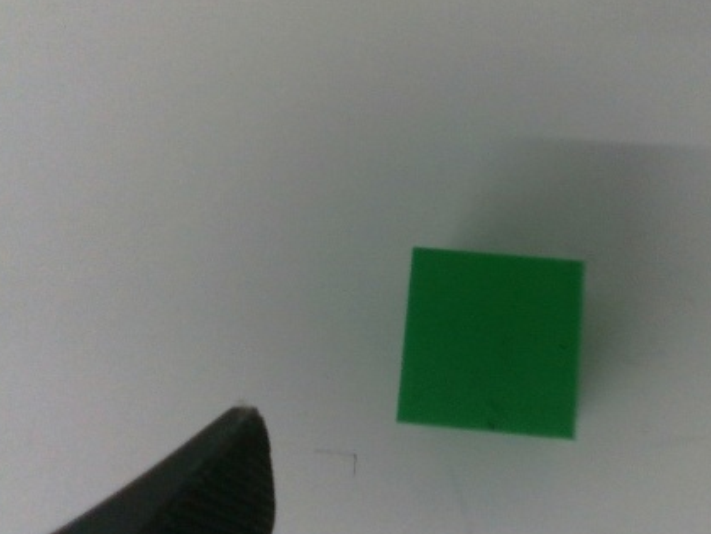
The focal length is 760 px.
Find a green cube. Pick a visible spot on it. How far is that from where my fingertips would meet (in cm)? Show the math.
Where the fingertips would meet: pixel (505, 470), depth: about 11.9 cm
Green cube: pixel (490, 339), depth: about 21.3 cm
Ahead = object depth - fingertip depth = 21.3 - 11.9 = 9.4 cm
Right of the fingertips: about 0.1 cm
Down from the fingertips: about -1.1 cm
Straight-line distance = sqrt(ahead^2 + right^2 + down^2) = sqrt(9.4^2 + 0.1^2 + (-1.1)^2) = 9.5 cm
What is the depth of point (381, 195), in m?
0.26
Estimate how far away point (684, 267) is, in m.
0.26
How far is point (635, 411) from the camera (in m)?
0.25
